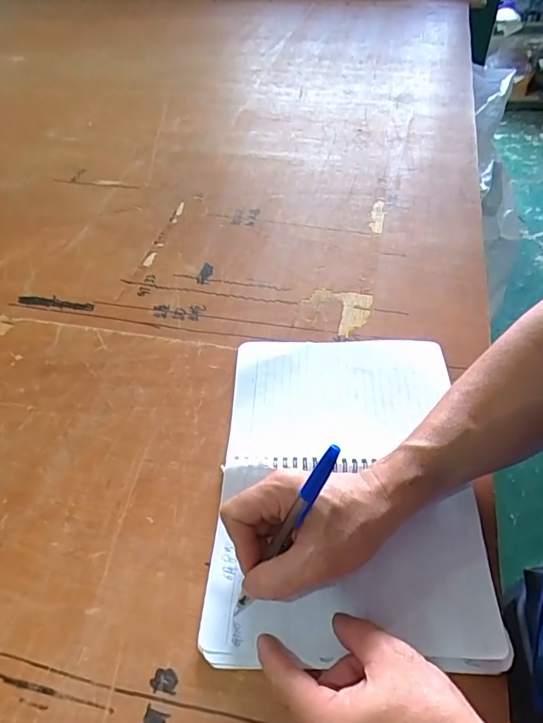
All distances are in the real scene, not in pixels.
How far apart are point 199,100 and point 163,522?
2.591 feet

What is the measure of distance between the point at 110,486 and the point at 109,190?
0.477 meters

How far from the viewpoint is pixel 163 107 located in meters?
0.891

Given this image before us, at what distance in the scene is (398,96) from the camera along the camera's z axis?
2.884 ft

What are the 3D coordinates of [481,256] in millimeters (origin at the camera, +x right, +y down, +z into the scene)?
(260, -129, 576)

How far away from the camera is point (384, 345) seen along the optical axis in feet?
1.582

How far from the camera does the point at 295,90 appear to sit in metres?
0.890

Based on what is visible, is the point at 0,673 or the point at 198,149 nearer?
the point at 0,673

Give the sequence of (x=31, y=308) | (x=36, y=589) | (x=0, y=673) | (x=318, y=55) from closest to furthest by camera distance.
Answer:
(x=0, y=673) → (x=36, y=589) → (x=31, y=308) → (x=318, y=55)

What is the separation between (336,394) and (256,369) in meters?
0.084

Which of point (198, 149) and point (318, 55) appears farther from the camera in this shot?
point (318, 55)

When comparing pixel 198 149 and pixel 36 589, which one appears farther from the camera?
pixel 198 149

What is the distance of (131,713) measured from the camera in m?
0.306

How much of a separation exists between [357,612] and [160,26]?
4.409 feet

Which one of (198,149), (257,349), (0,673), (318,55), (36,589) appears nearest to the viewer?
(0,673)

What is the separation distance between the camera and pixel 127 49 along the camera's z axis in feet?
3.673

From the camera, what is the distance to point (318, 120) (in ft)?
2.675

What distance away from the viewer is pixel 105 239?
62.6cm

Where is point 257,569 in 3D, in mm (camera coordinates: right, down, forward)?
(-9, 136, 306)

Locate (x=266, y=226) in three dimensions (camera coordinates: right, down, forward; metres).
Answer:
(-0.006, -0.180, 0.626)

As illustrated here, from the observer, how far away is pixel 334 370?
470 millimetres

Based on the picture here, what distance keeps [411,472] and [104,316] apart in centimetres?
38.3

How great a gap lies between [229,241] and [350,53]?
67.3 centimetres
